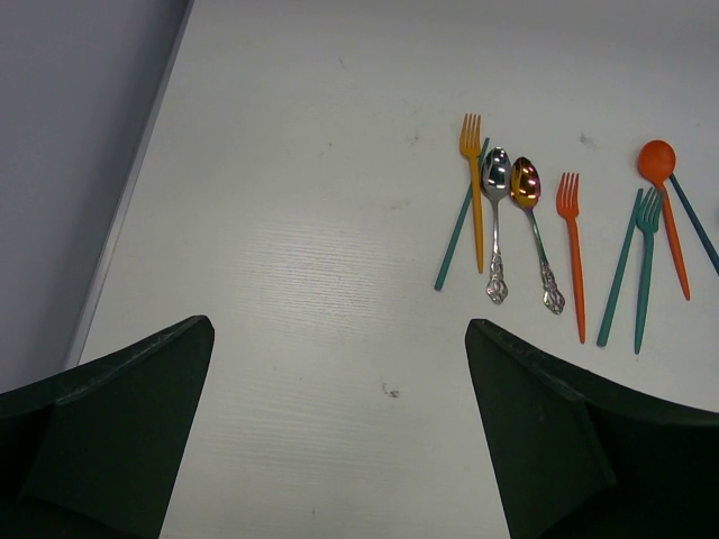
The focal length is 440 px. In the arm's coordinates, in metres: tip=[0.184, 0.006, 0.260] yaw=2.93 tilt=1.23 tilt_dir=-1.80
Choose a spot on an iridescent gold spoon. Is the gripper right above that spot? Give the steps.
Iridescent gold spoon: pixel (525, 185)
Spot straight below the gripper: (337, 393)
Offset right in the picture ≈ 0.188 m
Offset up in the picture ≈ 0.203 m
Picture right, in the arm's axes = (cos(yaw), sin(yaw)) = (cos(2.93), sin(2.93)) = (-0.978, 0.210)
Picture up, in the arm's axes = (-sin(yaw), cos(yaw)) = (-0.210, -0.978)
Move = offset right × picture right + offset up × picture up = 0.188 × (-0.978, 0.210) + 0.203 × (-0.210, -0.978) = (-0.226, -0.159) m
Goal = tip + move = (0.184, 0.006) + (-0.226, -0.159) = (-0.042, -0.153) m
Distance to move = √((-0.226)² + (-0.159)²) = 0.276 m
Lined up (within 0.02 m)? 0.276 ≥ 0.02, so no
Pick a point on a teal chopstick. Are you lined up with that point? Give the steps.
Teal chopstick: pixel (454, 240)
Spot straight below the gripper: (337, 393)
Offset right in the picture ≈ 0.115 m
Offset up in the picture ≈ 0.147 m
Picture right, in the arm's axes = (cos(yaw), sin(yaw)) = (cos(2.93), sin(2.93)) = (-0.978, 0.210)
Picture up, in the arm's axes = (-sin(yaw), cos(yaw)) = (-0.210, -0.978)
Move = offset right × picture right + offset up × picture up = 0.115 × (-0.978, 0.210) + 0.147 × (-0.210, -0.978) = (-0.143, -0.120) m
Goal = tip + move = (0.184, 0.006) + (-0.143, -0.120) = (0.041, -0.114) m
Distance to move = √((-0.143)² + (-0.120)²) = 0.187 m
Lined up (within 0.02 m)? 0.187 ≥ 0.02, so no
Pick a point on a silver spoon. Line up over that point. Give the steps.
Silver spoon: pixel (495, 180)
Spot straight below the gripper: (337, 393)
Offset right in the picture ≈ 0.159 m
Offset up in the picture ≈ 0.209 m
Picture right, in the arm's axes = (cos(yaw), sin(yaw)) = (cos(2.93), sin(2.93)) = (-0.978, 0.210)
Picture up, in the arm's axes = (-sin(yaw), cos(yaw)) = (-0.210, -0.978)
Move = offset right × picture right + offset up × picture up = 0.159 × (-0.978, 0.210) + 0.209 × (-0.210, -0.978) = (-0.199, -0.171) m
Goal = tip + move = (0.184, 0.006) + (-0.199, -0.171) = (-0.015, -0.165) m
Distance to move = √((-0.199)² + (-0.171)²) = 0.262 m
Lined up before moving (within 0.02 m)? 0.262 ≥ 0.02, so no
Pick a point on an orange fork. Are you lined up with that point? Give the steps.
Orange fork: pixel (473, 168)
Spot straight below the gripper: (337, 393)
Offset right in the picture ≈ 0.140 m
Offset up in the picture ≈ 0.230 m
Picture right, in the arm's axes = (cos(yaw), sin(yaw)) = (cos(2.93), sin(2.93)) = (-0.978, 0.210)
Picture up, in the arm's axes = (-sin(yaw), cos(yaw)) = (-0.210, -0.978)
Move = offset right × picture right + offset up × picture up = 0.140 × (-0.978, 0.210) + 0.230 × (-0.210, -0.978) = (-0.185, -0.196) m
Goal = tip + move = (0.184, 0.006) + (-0.185, -0.196) = (-0.001, -0.190) m
Distance to move = √((-0.185)² + (-0.196)²) = 0.270 m
Lined up (within 0.02 m)? 0.270 ≥ 0.02, so no
